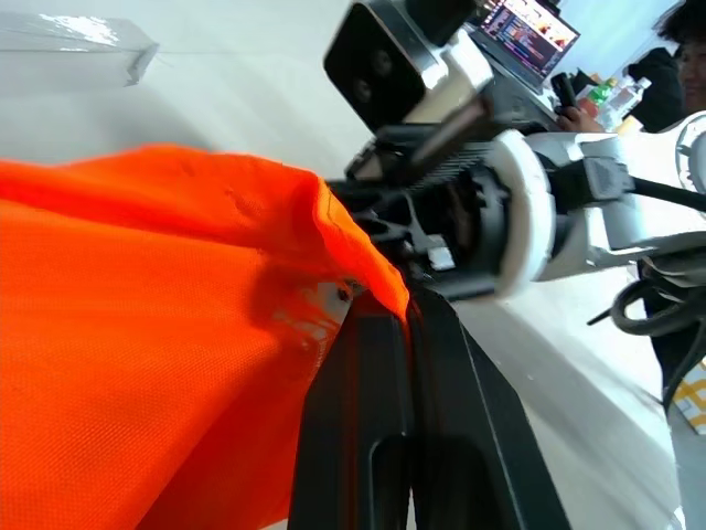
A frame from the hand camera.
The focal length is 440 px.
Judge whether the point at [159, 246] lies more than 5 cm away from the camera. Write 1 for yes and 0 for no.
1
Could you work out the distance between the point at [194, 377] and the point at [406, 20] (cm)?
12.8 cm.
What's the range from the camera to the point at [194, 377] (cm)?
8.9 cm.
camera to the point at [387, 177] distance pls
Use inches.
5.3 in.
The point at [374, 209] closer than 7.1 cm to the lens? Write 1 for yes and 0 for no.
0
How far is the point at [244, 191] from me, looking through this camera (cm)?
11.3 cm.
